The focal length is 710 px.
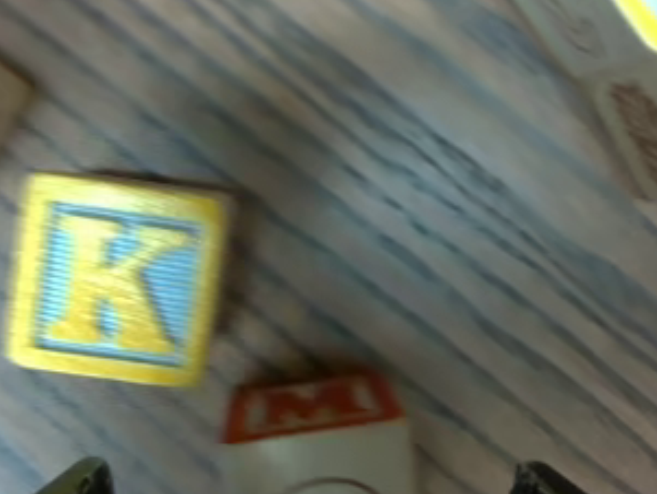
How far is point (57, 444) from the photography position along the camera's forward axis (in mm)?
136

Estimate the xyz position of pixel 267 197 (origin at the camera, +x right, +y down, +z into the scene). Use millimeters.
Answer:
(-12, -9, 136)

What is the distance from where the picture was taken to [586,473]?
14.6cm

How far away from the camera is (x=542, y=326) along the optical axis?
5.60 inches

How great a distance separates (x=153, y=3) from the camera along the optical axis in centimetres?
13.1

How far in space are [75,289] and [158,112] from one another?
0.140ft

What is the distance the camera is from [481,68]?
5.39 inches

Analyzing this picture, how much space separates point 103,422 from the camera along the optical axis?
0.137m

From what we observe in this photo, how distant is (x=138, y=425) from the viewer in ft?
0.451

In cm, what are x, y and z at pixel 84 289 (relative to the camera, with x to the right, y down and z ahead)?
(-3.7, 0.6, 10.5)

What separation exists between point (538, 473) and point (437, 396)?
5.4cm

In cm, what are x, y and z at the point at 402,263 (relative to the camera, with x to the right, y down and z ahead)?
(1.4, 0.3, 13.9)

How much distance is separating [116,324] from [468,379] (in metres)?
0.071

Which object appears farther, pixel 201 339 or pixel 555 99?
pixel 555 99

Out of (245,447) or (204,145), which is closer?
(245,447)

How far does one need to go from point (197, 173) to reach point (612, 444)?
0.099m

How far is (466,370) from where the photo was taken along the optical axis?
0.142 meters

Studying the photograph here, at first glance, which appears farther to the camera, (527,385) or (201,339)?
(527,385)

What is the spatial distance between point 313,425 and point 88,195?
0.049 m

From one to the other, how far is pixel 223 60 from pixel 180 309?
5.2 cm

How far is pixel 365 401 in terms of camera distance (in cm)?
12.3
